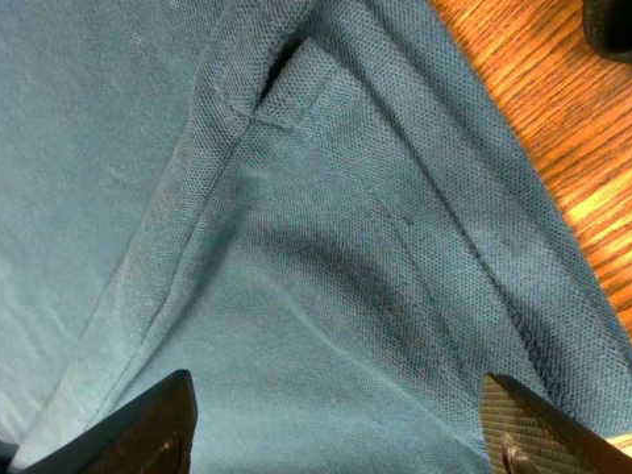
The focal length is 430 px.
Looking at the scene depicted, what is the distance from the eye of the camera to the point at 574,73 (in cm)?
9.4

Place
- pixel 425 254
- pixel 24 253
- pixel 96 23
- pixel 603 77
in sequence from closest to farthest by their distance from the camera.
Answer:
1. pixel 603 77
2. pixel 425 254
3. pixel 96 23
4. pixel 24 253

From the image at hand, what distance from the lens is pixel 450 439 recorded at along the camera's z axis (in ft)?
0.489

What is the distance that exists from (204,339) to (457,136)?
0.138 meters

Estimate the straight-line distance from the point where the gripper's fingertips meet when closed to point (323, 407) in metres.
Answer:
0.084

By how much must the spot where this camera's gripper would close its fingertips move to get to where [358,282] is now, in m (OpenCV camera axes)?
(0.007, -0.020, 0.045)

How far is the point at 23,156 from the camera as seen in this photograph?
0.201 meters

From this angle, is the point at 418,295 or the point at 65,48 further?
the point at 65,48

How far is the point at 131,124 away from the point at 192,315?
0.266 feet

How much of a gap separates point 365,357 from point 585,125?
9.6cm

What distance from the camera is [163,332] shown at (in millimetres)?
198

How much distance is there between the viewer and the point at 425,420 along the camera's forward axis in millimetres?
150

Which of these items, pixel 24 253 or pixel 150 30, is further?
pixel 24 253

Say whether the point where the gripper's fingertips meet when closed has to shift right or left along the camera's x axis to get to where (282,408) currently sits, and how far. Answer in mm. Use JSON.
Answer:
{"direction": "left", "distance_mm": 21}

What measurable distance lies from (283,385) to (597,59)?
15.3 centimetres

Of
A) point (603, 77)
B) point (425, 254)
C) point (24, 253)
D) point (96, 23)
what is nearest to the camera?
point (603, 77)

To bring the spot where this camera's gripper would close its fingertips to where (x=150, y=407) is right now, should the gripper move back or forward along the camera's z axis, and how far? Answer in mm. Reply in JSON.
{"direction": "back", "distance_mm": 20}

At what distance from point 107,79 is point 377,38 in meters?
0.105

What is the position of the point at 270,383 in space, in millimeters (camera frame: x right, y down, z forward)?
(-19, 62, 181)

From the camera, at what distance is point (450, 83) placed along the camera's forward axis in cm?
10.6

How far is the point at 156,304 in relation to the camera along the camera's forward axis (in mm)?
188

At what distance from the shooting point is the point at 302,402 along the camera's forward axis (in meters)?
0.176

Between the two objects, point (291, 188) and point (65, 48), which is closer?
point (291, 188)

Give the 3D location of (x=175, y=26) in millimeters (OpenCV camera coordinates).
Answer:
(-44, -66, 136)

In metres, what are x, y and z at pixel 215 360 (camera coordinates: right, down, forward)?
(-0.044, 0.055, 0.193)

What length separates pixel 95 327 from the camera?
23.2 cm

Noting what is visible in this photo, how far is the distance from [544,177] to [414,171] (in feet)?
0.110
